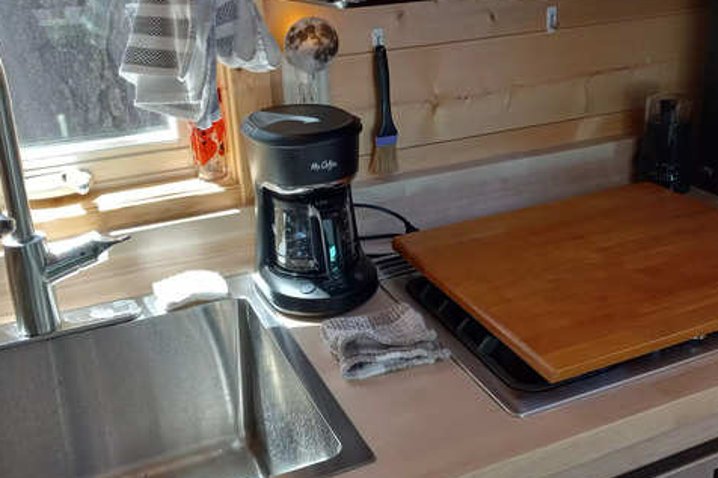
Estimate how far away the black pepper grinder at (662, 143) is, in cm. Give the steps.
Edge pixels: (664, 95), (664, 187)
True size across the view ~ 16.0 cm
Size in pixels = 187 - 95 = 92 px
Focal length ~ 800 px
Depth = focal length * true size / size in pixels = 800 * 16.0 / 92 = 139.1 cm
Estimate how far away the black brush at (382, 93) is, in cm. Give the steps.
Edge pixels: (383, 31), (383, 176)
True size across the view ~ 22.8 cm
Size in pixels = 176 - 31 = 145 px
Depth = focal length * true size / size in pixels = 800 * 22.8 / 145 = 125.8 cm
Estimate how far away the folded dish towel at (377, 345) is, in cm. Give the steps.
Edge pixels: (331, 354), (434, 329)
True size across the view ~ 12.5 cm
Size in pixels = sqrt((434 - 331)**2 + (354 - 329)**2) = 106 px
Depth = focal length * true size / size in pixels = 800 * 12.5 / 106 = 94.3 cm
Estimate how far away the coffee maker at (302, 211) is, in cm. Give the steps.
Edge pixels: (301, 103), (320, 318)
True size across the view ~ 28.0 cm
Size in pixels = sqrt((320 - 301)**2 + (318 - 103)**2) = 216 px
Depth = focal length * true size / size in pixels = 800 * 28.0 / 216 = 103.7 cm
